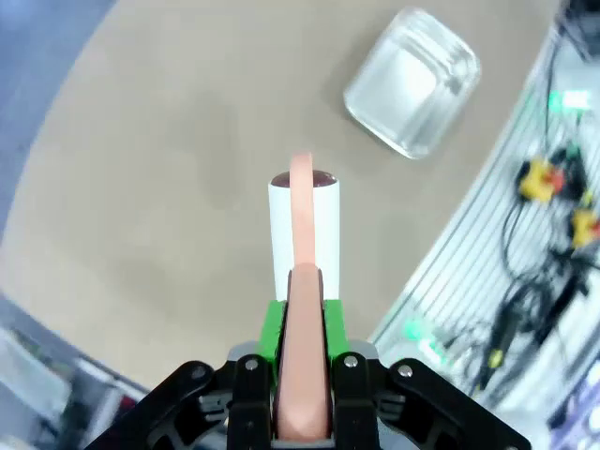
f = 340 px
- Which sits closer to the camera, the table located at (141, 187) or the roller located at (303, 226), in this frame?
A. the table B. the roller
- B
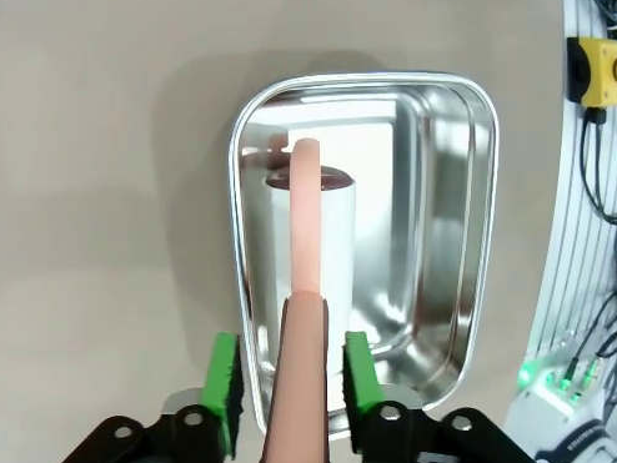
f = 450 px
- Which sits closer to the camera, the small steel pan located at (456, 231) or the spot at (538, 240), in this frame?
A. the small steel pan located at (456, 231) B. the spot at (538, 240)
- A
